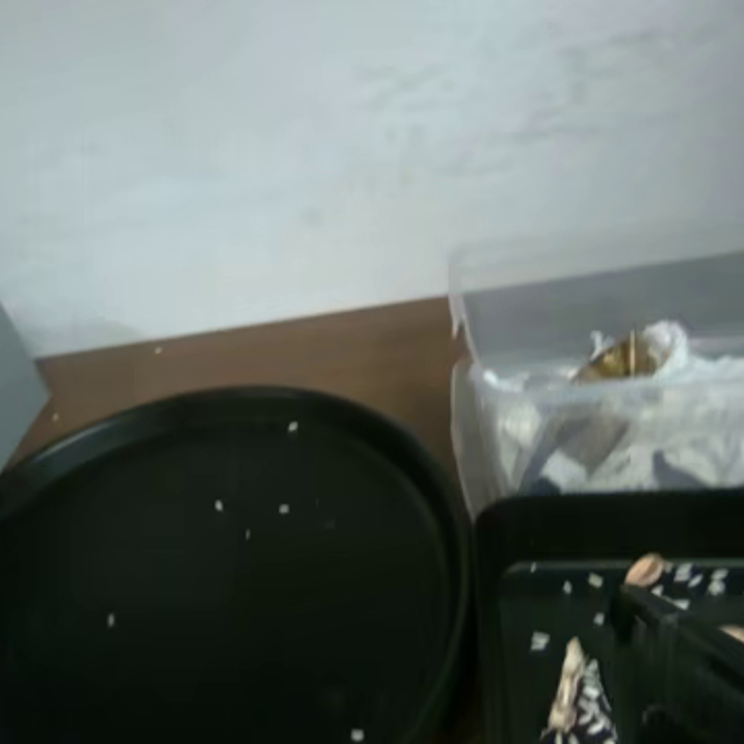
where's the black tray at (166,629) from the tool tip, lateral vertical and depth
A rough figure will do. Write numbers in words. Left: sixty-three millimetres, down: two hundred twelve millimetres, forward: two hundred five millimetres.
